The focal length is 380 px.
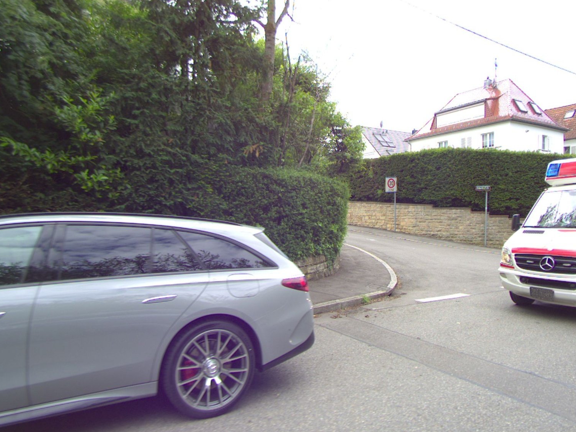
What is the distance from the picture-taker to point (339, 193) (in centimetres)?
963

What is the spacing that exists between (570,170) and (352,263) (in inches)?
218

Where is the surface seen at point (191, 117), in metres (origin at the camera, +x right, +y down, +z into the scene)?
(-1.62, -1.57, 6.26)

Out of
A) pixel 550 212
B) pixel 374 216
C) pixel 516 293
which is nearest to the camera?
pixel 516 293

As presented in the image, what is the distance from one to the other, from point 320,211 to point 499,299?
13.1 feet

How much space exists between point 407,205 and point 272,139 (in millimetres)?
15404

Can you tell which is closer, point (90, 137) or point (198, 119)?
point (90, 137)

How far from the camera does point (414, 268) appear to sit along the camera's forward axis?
10996 mm

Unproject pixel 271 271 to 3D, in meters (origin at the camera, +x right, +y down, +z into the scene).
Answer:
(-0.15, 0.46, 3.27)

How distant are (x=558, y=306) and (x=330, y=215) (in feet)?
16.1

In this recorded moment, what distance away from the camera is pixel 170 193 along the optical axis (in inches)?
243

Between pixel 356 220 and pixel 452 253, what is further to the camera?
pixel 356 220

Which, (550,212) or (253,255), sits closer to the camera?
(253,255)

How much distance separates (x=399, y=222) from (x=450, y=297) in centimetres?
1501

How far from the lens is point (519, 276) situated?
21.0ft

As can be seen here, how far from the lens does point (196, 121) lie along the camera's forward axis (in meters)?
6.26

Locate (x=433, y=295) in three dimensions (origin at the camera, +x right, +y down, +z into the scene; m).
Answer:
(2.93, 1.55, 7.66)

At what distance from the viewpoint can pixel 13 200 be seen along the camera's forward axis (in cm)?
542

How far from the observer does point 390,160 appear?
22.3 metres

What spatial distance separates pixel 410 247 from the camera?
50.3 feet

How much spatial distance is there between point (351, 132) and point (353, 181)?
1487 cm

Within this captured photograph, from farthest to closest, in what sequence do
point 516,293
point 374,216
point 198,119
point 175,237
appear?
point 374,216, point 516,293, point 198,119, point 175,237

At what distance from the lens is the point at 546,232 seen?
6.46m
